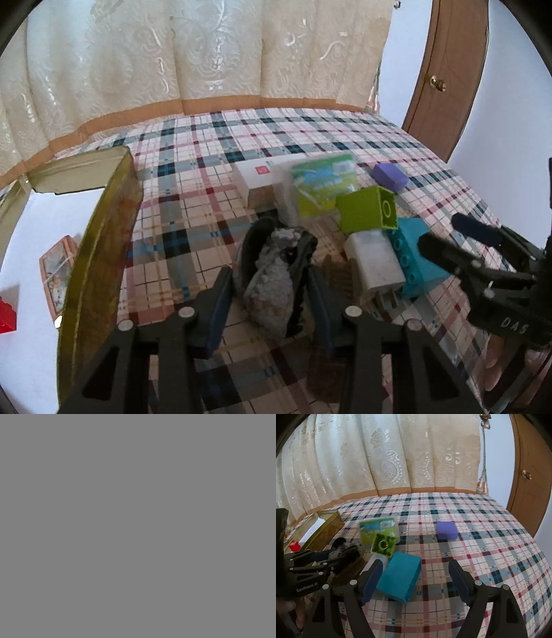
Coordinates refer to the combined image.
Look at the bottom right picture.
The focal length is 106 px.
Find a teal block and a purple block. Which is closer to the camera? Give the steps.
Teal block: at (400, 574), depth: about 12.5 cm
Purple block: at (447, 530), depth: about 20.3 cm
Depths: 12.5 < 20.3
Closer to the camera: teal block
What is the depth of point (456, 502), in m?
0.344
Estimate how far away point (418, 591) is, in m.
0.133
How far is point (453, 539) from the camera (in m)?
0.209
